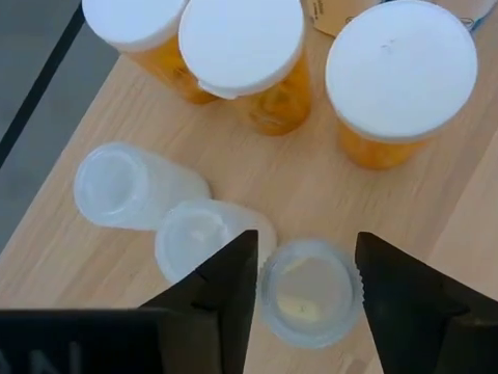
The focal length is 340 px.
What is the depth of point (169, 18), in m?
0.12
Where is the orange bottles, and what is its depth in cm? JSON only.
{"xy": [255, 62], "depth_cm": 11.5}
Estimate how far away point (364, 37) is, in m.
0.11
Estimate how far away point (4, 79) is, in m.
1.36
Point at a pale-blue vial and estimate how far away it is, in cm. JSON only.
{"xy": [306, 293], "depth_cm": 9.7}
